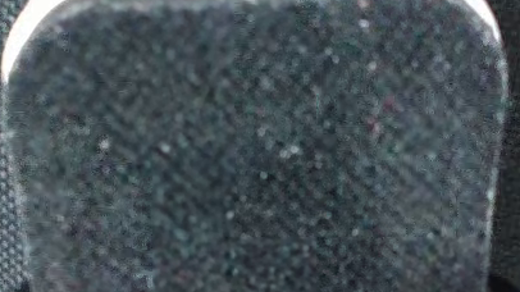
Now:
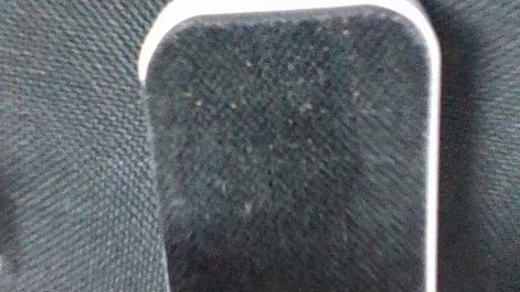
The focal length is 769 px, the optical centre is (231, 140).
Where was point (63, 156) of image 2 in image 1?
out of view
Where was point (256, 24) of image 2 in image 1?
moved
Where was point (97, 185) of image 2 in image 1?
hidden
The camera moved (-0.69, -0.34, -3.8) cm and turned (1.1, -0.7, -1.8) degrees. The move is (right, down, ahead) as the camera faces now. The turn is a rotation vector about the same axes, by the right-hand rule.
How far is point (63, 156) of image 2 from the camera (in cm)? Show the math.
In image 1: out of view, so can't triangulate
Depth by eye ≈ 18.7 cm
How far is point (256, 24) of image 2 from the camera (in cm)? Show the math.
In image 1: it moved, so can't triangulate
Depth by eye ≈ 14.4 cm
